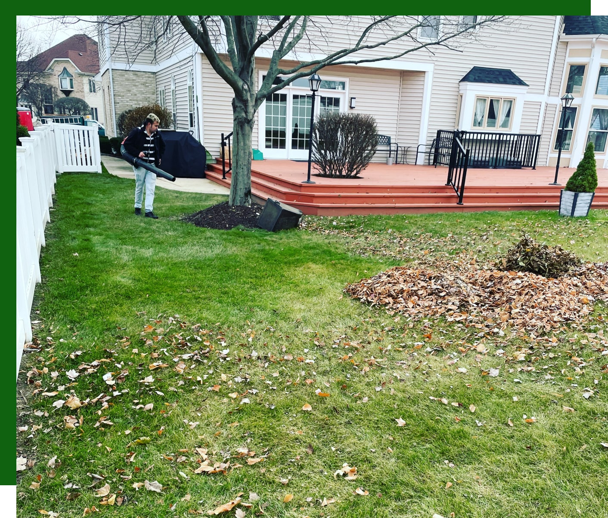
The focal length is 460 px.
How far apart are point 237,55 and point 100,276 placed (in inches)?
215

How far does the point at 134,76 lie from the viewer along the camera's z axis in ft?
67.7

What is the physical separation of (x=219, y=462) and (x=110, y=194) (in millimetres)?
9203

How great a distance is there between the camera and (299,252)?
7.23m

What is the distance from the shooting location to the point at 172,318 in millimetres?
4691

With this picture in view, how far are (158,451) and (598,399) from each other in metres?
3.22

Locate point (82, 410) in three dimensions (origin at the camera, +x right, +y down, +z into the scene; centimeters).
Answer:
(-156, 107, 323)

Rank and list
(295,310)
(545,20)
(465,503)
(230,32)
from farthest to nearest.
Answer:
1. (545,20)
2. (230,32)
3. (295,310)
4. (465,503)

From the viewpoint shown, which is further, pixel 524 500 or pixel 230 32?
pixel 230 32

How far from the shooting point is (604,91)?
17922mm

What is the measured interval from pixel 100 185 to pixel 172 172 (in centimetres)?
309

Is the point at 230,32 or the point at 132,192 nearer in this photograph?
the point at 230,32

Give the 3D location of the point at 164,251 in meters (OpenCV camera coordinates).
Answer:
(-2.07, -0.11, 6.82)

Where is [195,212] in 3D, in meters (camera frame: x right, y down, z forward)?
(-2.21, -0.95, 9.38)

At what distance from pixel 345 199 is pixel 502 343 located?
19.5 ft

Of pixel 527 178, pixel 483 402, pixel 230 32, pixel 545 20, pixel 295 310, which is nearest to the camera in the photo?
pixel 483 402

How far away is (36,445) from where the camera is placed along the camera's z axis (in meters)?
2.87

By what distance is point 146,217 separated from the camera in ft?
28.9

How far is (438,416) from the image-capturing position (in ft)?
11.0

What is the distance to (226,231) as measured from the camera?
27.1 feet

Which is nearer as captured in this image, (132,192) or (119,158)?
(132,192)

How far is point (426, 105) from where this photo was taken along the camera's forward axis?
17.0 metres

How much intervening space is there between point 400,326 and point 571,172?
48.9 feet
